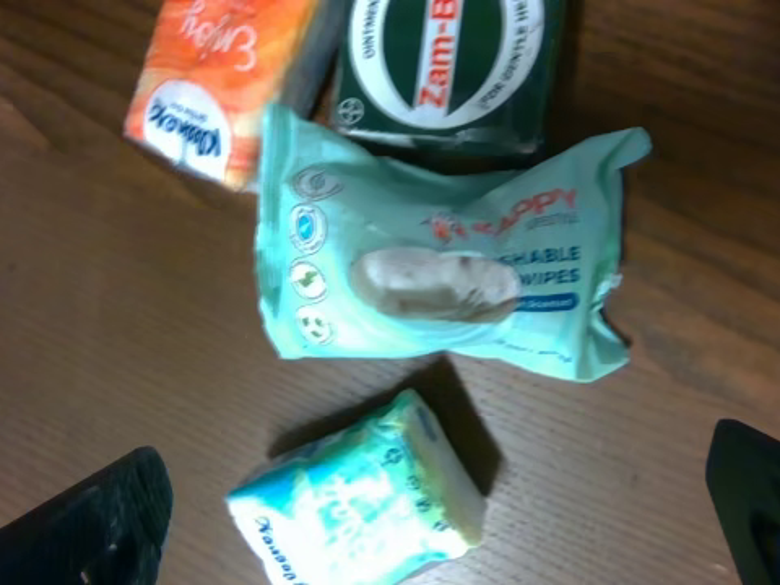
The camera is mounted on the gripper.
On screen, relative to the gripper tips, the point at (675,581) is lower.
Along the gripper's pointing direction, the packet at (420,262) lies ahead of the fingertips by 6.5 cm.
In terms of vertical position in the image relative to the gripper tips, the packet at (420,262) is further up.
